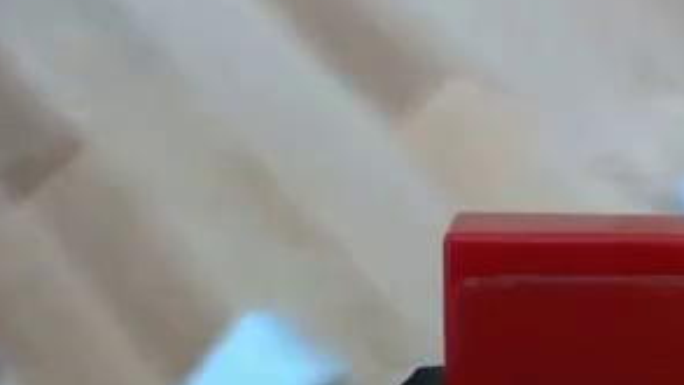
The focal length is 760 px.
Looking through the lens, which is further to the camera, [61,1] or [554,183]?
[61,1]

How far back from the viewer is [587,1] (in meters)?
0.284

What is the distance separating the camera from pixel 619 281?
8.2 cm

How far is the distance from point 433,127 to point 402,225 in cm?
3.9

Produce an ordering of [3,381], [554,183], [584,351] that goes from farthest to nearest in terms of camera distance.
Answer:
1. [3,381]
2. [554,183]
3. [584,351]

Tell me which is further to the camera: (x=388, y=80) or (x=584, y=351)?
(x=388, y=80)

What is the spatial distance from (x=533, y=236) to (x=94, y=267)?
0.274m

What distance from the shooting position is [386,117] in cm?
30.2

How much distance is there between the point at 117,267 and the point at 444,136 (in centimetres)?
14.1

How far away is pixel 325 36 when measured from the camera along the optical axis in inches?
12.45

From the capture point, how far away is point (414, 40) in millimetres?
304

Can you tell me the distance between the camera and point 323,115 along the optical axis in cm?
31.0

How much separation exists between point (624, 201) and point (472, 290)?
200 millimetres

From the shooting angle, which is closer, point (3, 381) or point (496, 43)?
point (496, 43)

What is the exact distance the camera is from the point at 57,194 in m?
0.342

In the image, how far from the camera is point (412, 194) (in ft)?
0.959

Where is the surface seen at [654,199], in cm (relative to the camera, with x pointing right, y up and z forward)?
(11.3, -0.2, 26.1)

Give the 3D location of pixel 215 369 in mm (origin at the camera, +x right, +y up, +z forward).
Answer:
(-43, -62, 275)

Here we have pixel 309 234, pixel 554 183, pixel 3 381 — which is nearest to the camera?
pixel 554 183

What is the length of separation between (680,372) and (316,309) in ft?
0.727

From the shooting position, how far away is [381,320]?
287mm

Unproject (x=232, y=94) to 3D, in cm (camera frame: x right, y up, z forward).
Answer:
(-4.1, 3.8, 32.5)
